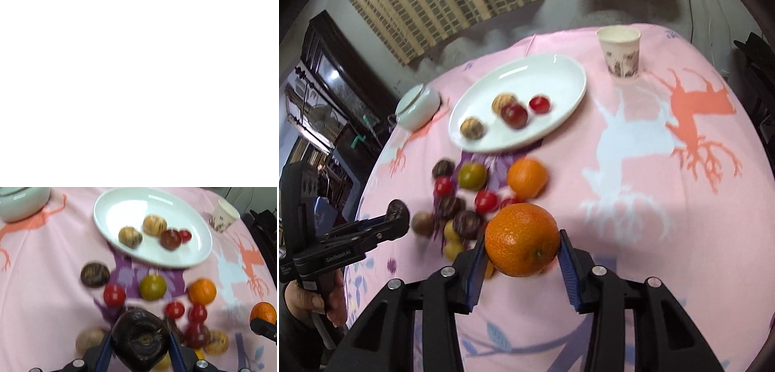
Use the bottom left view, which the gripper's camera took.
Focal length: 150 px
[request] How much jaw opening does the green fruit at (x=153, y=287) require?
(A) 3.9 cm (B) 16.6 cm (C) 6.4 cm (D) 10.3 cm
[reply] (A)
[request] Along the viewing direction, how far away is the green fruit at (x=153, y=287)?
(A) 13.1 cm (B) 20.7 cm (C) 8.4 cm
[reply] (B)
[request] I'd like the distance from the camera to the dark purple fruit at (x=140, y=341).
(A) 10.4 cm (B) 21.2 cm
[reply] (A)
